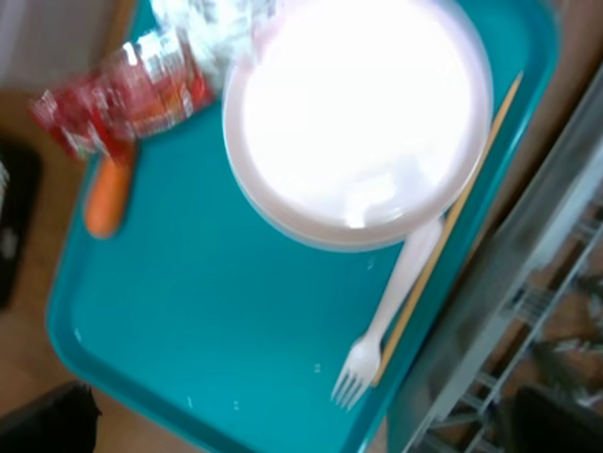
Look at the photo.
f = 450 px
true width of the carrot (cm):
2.9
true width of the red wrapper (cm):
6.2
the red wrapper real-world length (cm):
11.8
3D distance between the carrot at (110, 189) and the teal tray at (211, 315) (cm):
13.0
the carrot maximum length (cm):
6.8
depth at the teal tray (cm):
36.8
